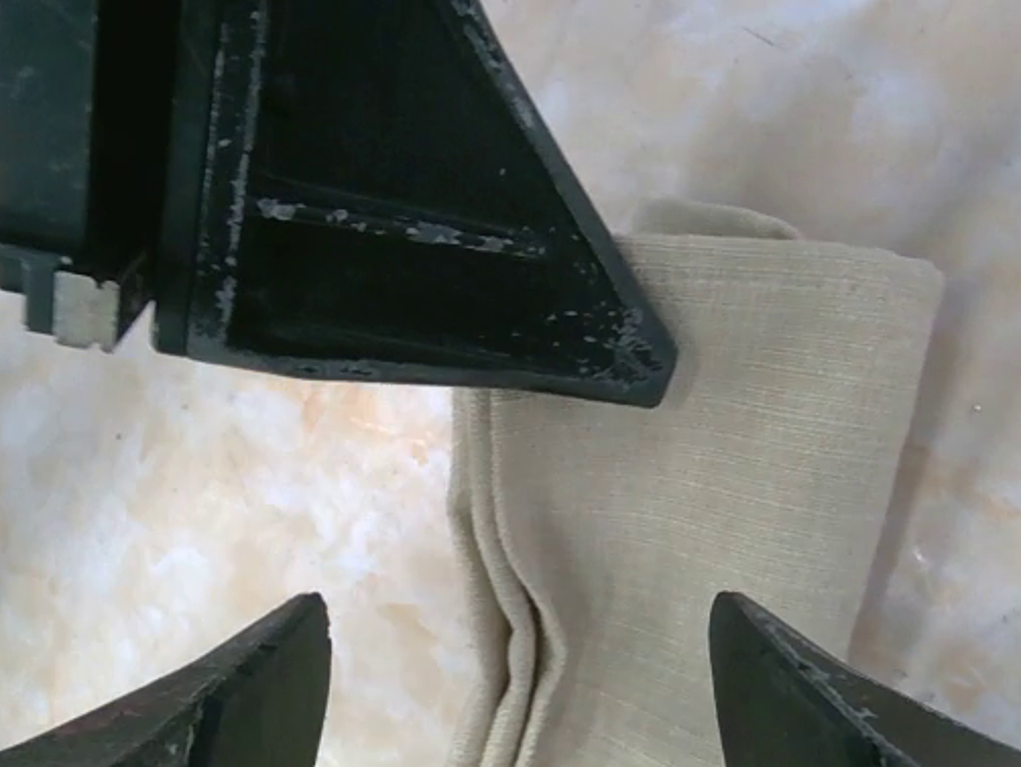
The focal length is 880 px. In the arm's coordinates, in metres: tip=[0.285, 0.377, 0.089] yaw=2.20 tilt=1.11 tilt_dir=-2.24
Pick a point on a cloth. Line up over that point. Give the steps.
Cloth: pixel (629, 509)
Going straight down, the gripper lands at: (654, 625)
Offset right in the image ≈ -0.003 m
Offset up in the image ≈ 0.027 m
Image right, in the arm's axes = (cos(yaw), sin(yaw)) = (cos(2.20), sin(2.20)) = (-0.589, 0.808)
Image up, in the arm's axes = (-sin(yaw), cos(yaw)) = (-0.808, -0.589)
Move = offset right * image right + offset up * image up = -0.003 * (-0.589, 0.808) + 0.027 * (-0.808, -0.589) = (-0.020, -0.018) m
Target = tip + move = (0.285, 0.377) + (-0.020, -0.018) = (0.265, 0.359) m
Distance to move = sqrt((-0.020)^2 + (-0.018)^2) = 0.027 m
Lined up to begin with (within 0.02 m)? 0.027 >= 0.02, so no
